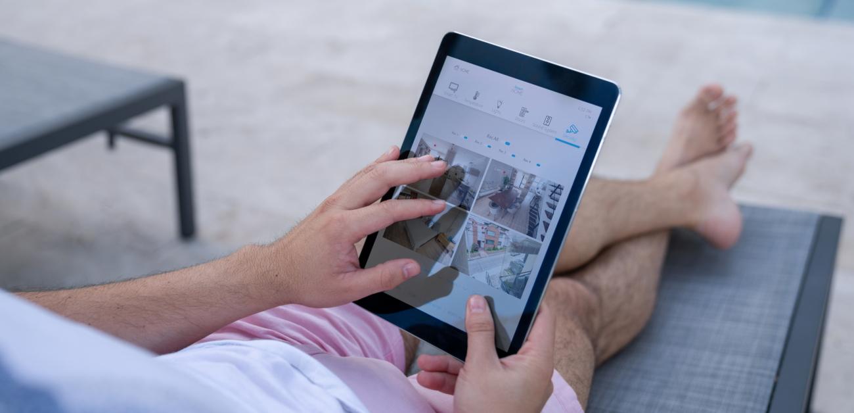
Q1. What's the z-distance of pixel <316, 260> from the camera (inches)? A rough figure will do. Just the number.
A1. 35

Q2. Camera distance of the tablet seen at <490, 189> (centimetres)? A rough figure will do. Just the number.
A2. 92

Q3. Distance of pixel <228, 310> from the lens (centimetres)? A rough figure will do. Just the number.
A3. 92

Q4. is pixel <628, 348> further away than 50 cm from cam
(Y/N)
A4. Y

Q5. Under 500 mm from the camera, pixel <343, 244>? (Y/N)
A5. N

